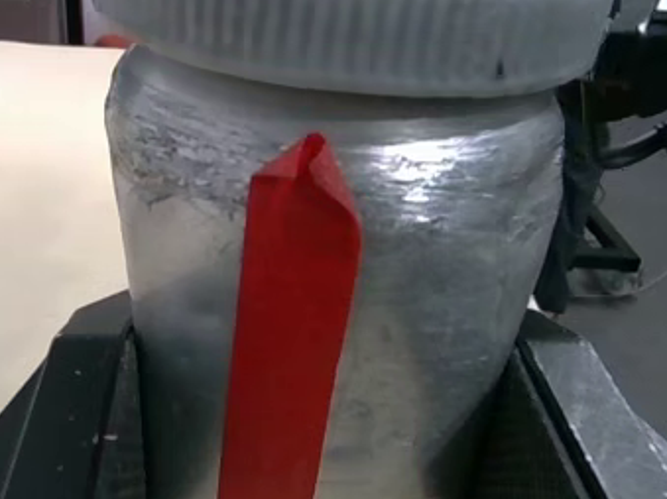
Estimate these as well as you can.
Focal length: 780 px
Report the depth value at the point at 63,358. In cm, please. 7.3
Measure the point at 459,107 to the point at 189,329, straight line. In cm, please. 3.1
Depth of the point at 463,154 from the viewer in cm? 6.5
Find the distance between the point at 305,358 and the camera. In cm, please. 6.7
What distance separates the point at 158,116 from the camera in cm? 6.6
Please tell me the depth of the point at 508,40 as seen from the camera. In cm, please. 6.2
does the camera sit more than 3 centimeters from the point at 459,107 yes
